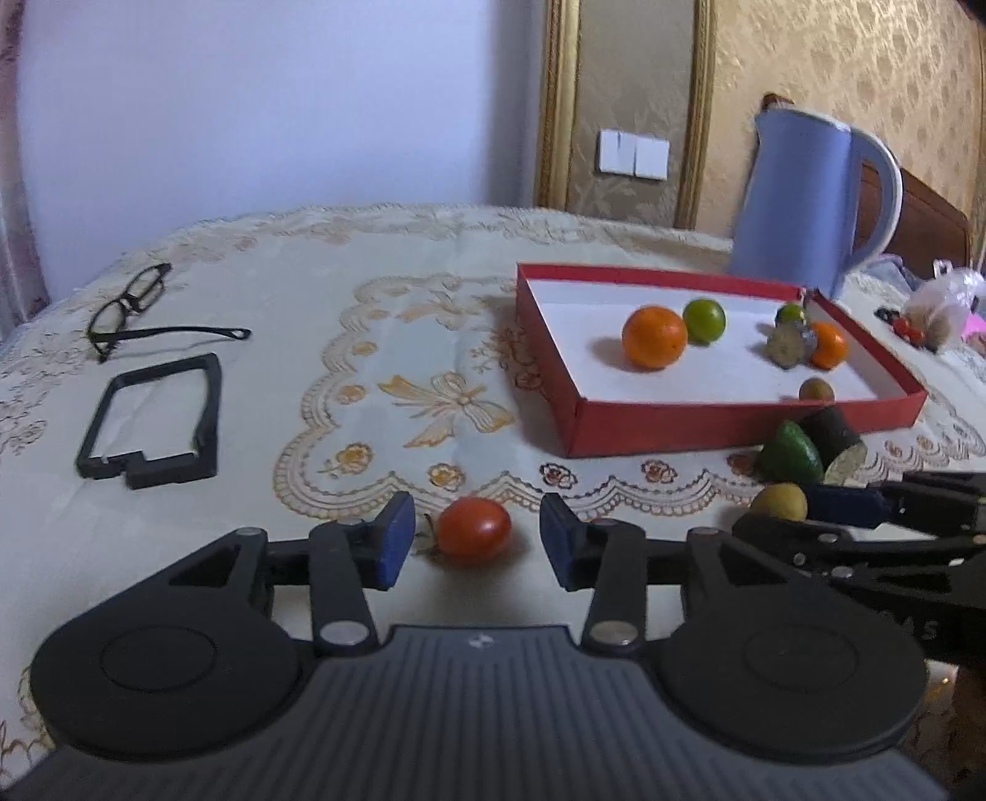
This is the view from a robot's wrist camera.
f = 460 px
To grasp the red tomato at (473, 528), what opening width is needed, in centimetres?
2.8 cm
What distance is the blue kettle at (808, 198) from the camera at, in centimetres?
36.9 cm
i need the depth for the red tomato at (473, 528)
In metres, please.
0.154 m
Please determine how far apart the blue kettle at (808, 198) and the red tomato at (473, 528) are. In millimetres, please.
486 mm
